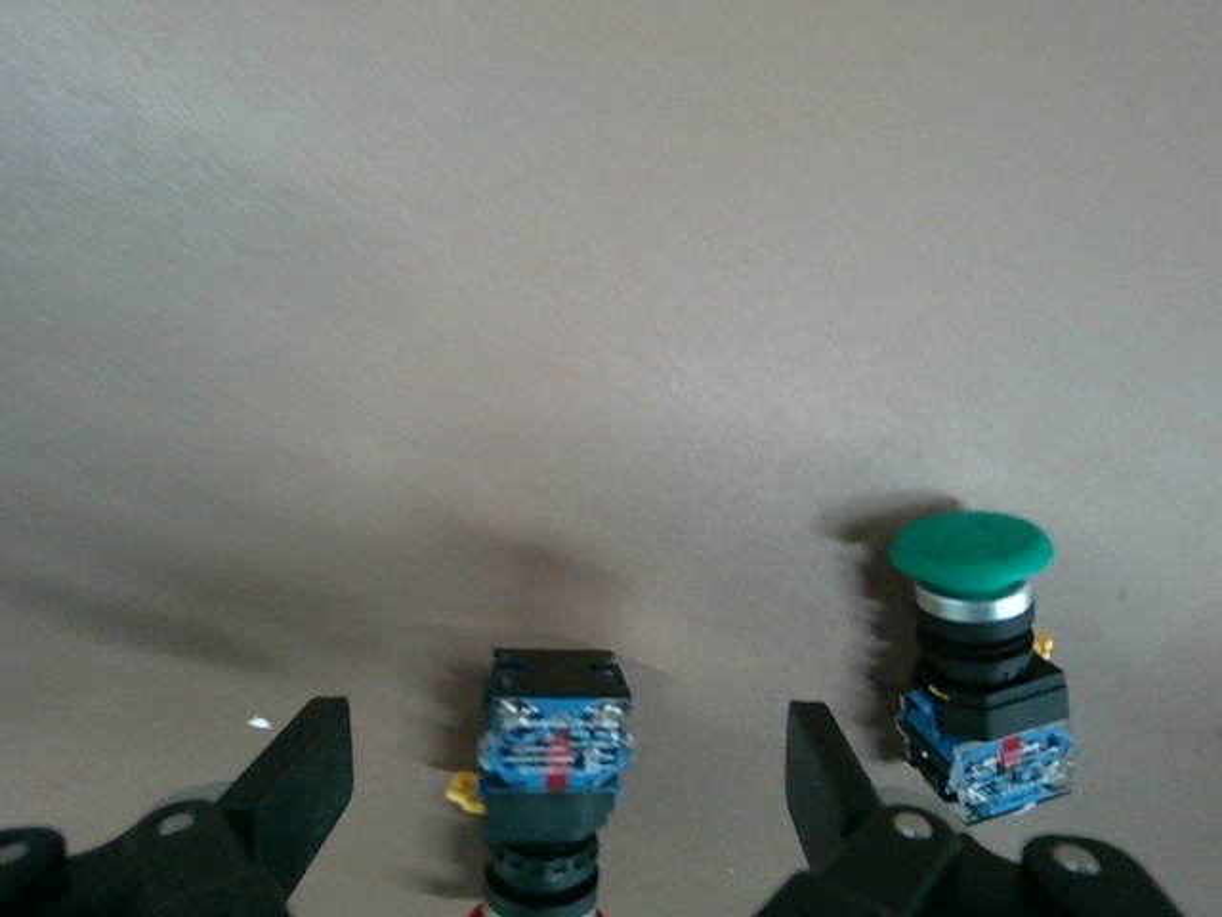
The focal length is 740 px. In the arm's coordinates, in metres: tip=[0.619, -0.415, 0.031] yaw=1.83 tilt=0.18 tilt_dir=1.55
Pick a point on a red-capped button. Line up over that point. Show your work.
Red-capped button: pixel (550, 763)
Going straight down, the gripper lands at: (566, 726)
Offset right in the picture ≈ -0.003 m
Offset up in the picture ≈ -0.008 m
Picture right, in the arm's axes = (cos(yaw), sin(yaw)) = (cos(1.83), sin(1.83)) = (-0.256, 0.967)
Picture up, in the arm's axes = (-sin(yaw), cos(yaw)) = (-0.967, -0.256)
Move = offset right × picture right + offset up × picture up = -0.003 × (-0.256, 0.967) + (-0.008) × (-0.967, -0.256) = (0.009, -0.001) m
New position = tip + move = (0.619, -0.415) + (0.009, -0.001) = (0.628, -0.416) m
Distance to move = √(0.009² + (-0.001)²) = 0.009 m
Lined up before moving (within 0.02 m)? 0.009 < 0.02, so yes
